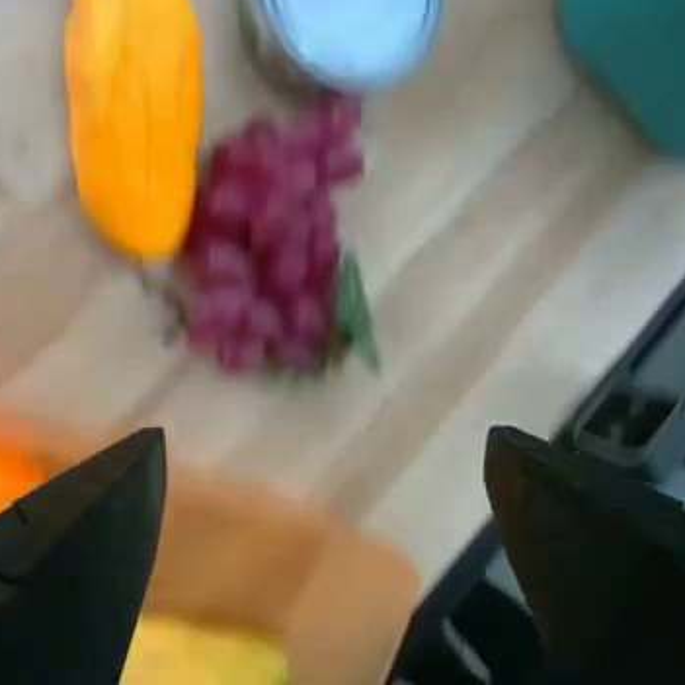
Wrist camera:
The end effector points straight at the tuna can at (338, 34) after shifting 1.6 cm to the right and 8.5 cm up.
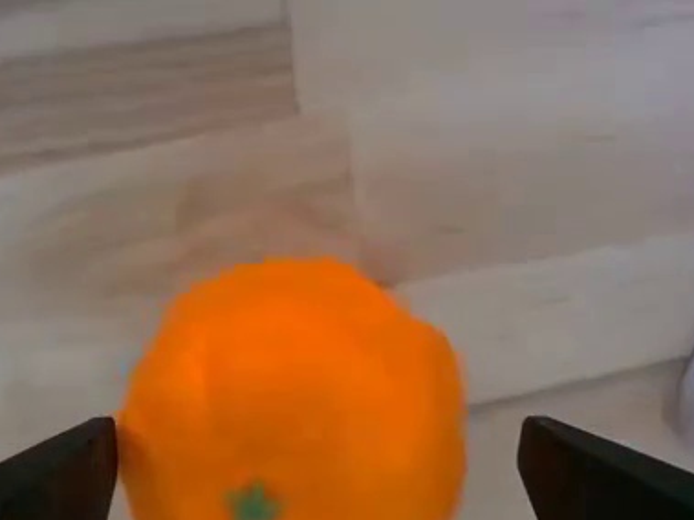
The end effector points straight at the small round orange fruit at (290, 423) after shifting 0.6 cm to the left and 0.6 cm up.
